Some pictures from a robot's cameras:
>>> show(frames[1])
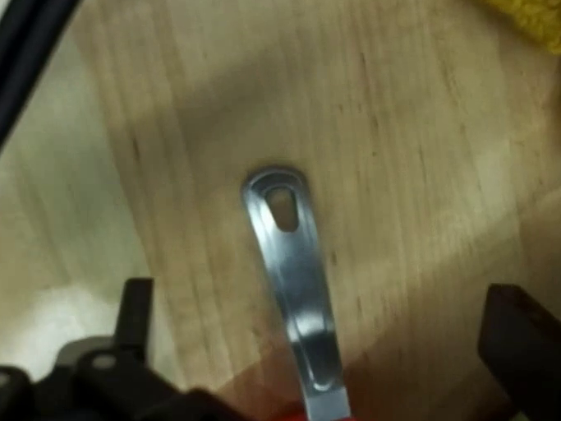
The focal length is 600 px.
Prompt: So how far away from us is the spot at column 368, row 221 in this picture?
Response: about 20.0 centimetres

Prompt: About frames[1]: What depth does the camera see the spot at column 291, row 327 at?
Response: about 17.1 centimetres

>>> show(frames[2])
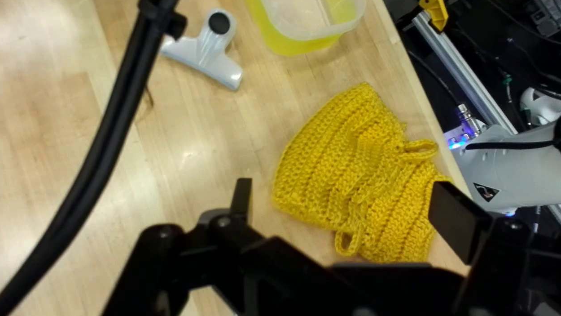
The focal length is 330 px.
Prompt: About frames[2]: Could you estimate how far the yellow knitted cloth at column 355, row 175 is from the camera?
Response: about 33.6 centimetres

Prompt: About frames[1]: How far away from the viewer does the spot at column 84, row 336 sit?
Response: about 16.6 centimetres

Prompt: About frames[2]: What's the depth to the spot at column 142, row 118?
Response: about 33.4 centimetres

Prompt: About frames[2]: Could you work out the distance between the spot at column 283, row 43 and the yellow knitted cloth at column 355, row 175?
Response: about 15.8 centimetres

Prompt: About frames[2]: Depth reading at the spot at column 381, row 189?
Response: about 35.7 centimetres

